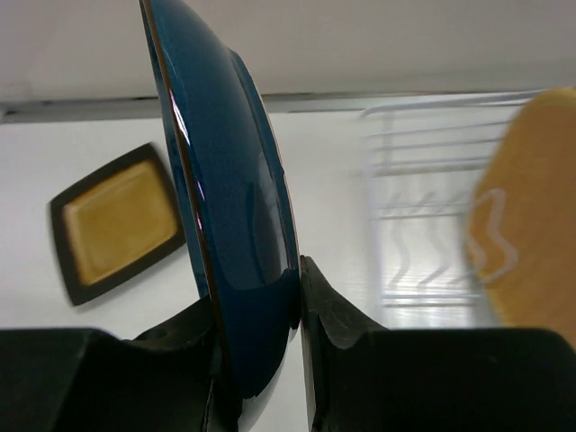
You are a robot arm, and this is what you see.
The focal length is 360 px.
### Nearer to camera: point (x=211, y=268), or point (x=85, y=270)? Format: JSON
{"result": "point (x=211, y=268)"}

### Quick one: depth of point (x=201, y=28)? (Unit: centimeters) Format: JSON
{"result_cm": 9.2}

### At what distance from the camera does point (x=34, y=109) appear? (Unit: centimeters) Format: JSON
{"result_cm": 68.7}

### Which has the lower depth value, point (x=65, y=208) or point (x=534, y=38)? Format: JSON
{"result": "point (x=534, y=38)"}

